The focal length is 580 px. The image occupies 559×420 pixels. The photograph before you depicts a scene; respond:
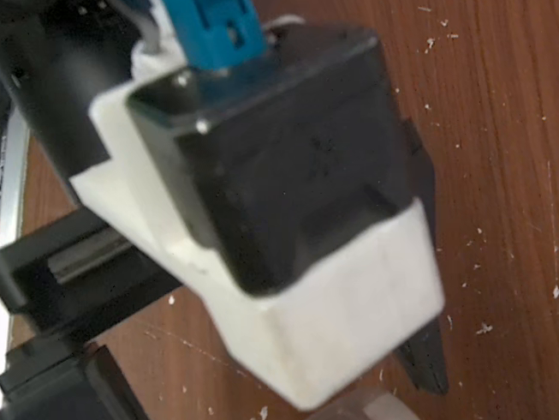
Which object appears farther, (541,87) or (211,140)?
(541,87)

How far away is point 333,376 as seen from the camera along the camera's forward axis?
0.293 ft

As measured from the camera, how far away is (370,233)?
87 millimetres

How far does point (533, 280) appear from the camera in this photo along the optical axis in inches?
12.61

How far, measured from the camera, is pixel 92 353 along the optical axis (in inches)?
6.16

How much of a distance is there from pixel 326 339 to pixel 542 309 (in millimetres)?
272

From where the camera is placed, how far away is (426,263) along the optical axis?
0.095 m

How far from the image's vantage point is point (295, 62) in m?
0.081

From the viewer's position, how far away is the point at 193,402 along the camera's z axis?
0.966 feet

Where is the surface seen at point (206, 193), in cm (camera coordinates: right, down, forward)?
(-0.9, -0.2, 7.9)

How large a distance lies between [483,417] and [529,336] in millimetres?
53

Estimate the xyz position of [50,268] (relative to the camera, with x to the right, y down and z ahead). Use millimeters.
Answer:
(-54, 14, 153)

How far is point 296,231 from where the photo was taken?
8.1 cm

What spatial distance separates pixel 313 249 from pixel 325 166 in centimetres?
1.1

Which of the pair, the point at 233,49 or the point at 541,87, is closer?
the point at 233,49

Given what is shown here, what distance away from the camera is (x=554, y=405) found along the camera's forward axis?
29.6 centimetres

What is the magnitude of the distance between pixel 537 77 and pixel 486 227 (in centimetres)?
11.5

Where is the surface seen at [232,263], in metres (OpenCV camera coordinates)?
(-0.006, 0.007, 0.082)

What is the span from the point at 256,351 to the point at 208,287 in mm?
12
